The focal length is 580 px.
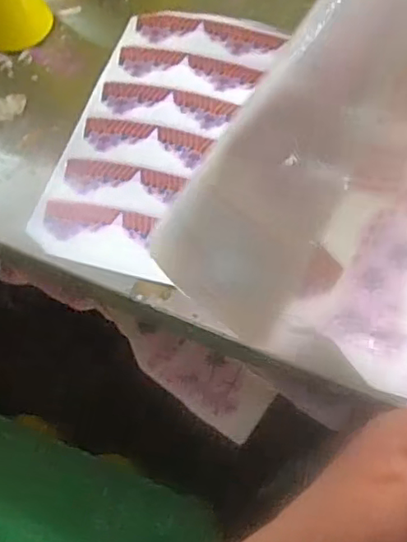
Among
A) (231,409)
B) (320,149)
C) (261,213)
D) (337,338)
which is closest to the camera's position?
(320,149)

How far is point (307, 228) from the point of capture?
9.24 inches

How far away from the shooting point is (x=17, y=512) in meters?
0.723

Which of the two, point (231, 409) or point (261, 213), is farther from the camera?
point (231, 409)

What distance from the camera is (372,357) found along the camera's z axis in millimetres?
401

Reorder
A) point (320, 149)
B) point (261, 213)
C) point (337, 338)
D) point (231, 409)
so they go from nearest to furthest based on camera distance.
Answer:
point (320, 149), point (261, 213), point (337, 338), point (231, 409)

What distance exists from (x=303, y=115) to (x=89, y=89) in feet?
1.335

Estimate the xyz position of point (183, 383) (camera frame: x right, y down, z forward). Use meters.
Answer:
(-0.019, 0.127, 0.643)

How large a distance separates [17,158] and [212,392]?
0.303 m

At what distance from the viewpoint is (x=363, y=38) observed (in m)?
0.188

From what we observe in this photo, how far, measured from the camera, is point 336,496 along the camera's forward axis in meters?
0.273

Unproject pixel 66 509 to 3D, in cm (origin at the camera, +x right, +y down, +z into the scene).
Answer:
(-16.9, 30.2, 73.2)

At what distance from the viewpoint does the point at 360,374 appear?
0.396 metres

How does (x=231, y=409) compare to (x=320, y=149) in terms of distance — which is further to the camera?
(x=231, y=409)

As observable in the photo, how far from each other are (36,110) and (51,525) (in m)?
0.491

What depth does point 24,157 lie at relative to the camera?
551mm

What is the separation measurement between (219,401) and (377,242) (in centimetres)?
29.9

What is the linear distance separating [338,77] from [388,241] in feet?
0.743

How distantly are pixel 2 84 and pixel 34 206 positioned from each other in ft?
0.484

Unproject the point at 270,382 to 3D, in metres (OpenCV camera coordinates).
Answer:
(0.075, 0.122, 0.617)

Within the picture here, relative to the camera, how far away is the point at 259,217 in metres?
0.241

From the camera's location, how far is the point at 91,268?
0.495 m
